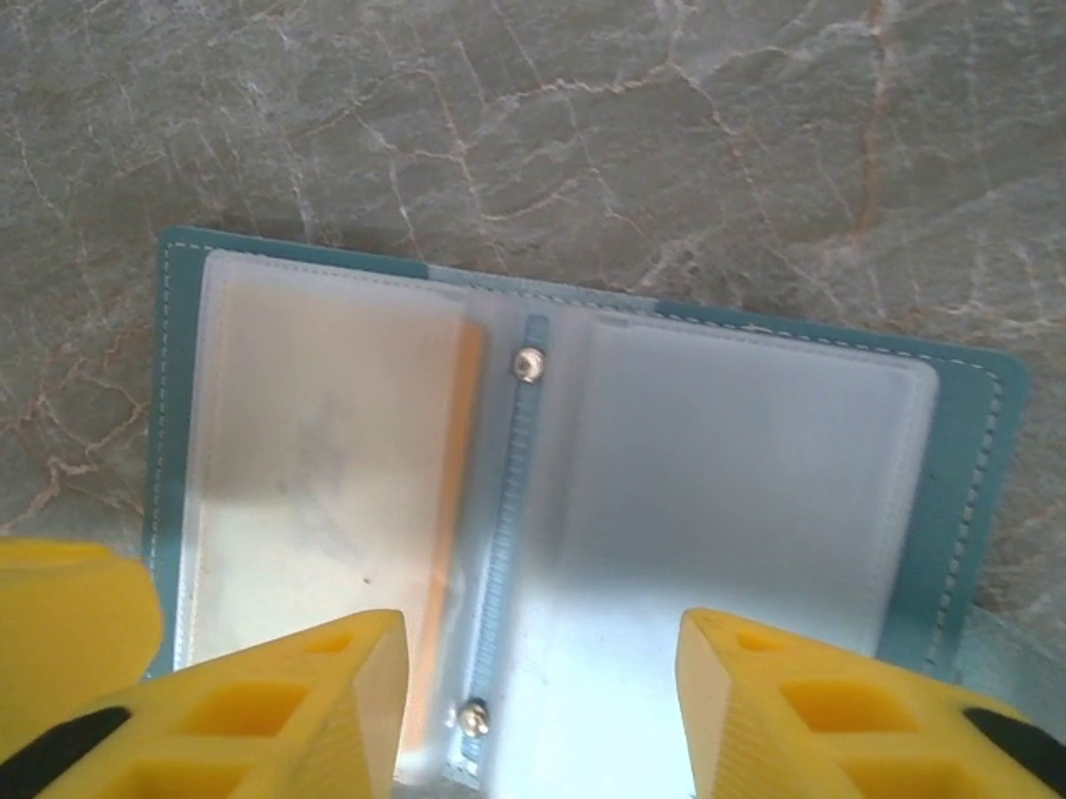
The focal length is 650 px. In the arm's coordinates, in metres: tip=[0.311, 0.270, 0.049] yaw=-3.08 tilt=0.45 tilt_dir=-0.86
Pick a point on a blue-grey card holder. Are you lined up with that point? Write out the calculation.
Blue-grey card holder: at (672, 456)
Where the gripper would land: (577, 579)
Gap right in the image ≈ 0.015 m
Gap up in the image ≈ 0.022 m
Image right, in the arm's axes = (cos(yaw), sin(yaw)) = (cos(-3.08), sin(-3.08)) = (-0.998, -0.062)
Image up, in the arm's axes = (-sin(yaw), cos(yaw)) = (0.062, -0.998)
Move = gap right × image right + gap up × image up = 0.015 × (-0.998, -0.062) + 0.022 × (0.062, -0.998) = (-0.014, -0.023) m
Target = tip + move = (0.311, 0.270) + (-0.014, -0.023) = (0.297, 0.247) m
Length of the move = √((-0.014)² + (-0.023)²) = 0.027 m
Lined up (within 0.02 m)? 0.027 ≥ 0.02, so no
